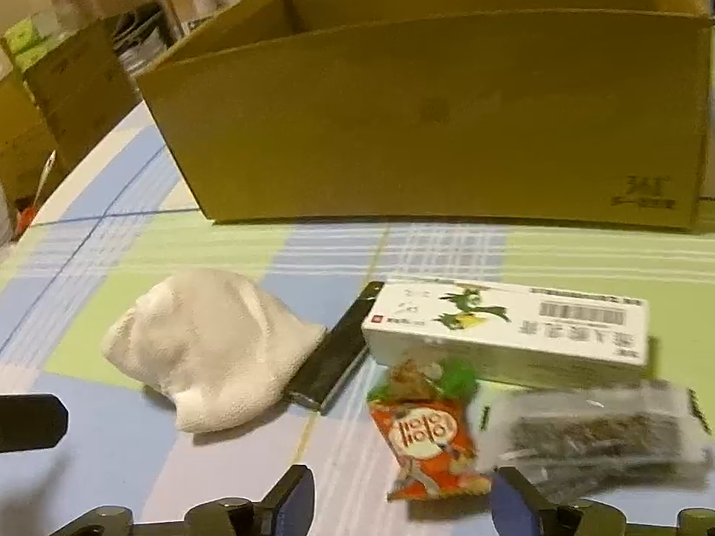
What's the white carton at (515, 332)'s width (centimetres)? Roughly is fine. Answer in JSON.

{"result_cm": 4}

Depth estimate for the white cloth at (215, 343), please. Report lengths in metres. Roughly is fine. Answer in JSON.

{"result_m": 0.25}

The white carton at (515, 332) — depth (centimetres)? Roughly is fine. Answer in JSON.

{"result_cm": 24}

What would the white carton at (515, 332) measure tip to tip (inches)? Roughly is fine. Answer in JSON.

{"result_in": 5}

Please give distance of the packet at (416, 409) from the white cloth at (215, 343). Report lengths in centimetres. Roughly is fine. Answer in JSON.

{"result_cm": 10}

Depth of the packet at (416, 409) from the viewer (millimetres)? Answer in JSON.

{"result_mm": 236}

